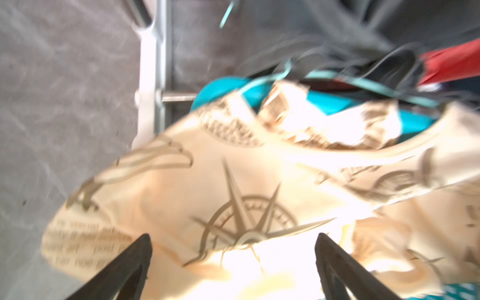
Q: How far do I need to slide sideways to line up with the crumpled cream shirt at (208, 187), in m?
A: left by 0.019
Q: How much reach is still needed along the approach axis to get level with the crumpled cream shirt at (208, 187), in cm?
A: 3.4
